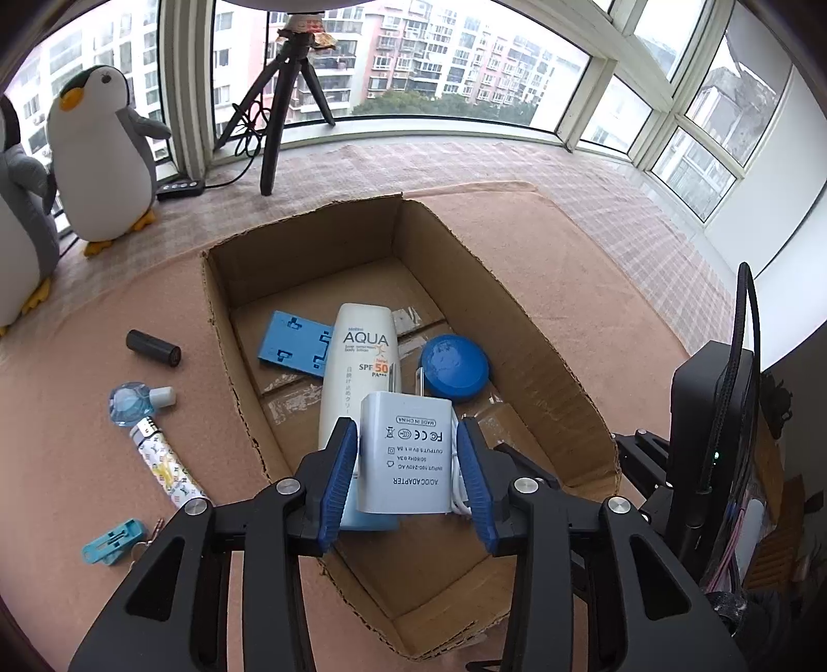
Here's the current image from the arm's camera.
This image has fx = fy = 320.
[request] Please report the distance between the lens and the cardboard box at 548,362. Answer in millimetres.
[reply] About 186 millimetres
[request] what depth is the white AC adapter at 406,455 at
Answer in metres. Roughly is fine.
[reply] About 0.10 metres
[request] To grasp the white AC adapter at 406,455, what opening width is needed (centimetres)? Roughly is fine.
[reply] About 3 centimetres
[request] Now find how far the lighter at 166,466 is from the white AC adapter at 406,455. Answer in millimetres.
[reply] About 157 millimetres
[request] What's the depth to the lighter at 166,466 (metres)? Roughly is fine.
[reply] About 0.14 metres
